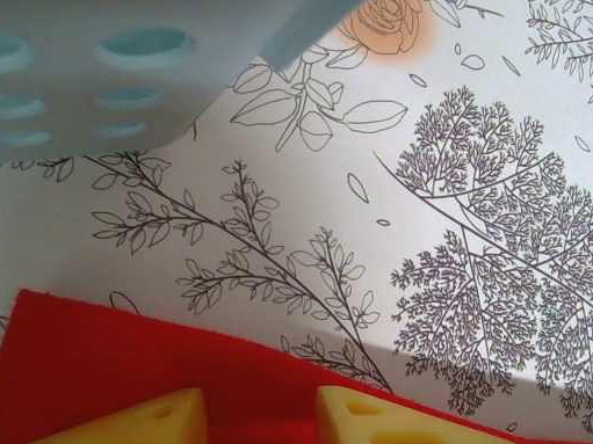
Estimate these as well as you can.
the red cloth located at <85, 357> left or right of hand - left
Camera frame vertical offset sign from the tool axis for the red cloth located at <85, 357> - up
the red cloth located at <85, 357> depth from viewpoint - 0.09 meters
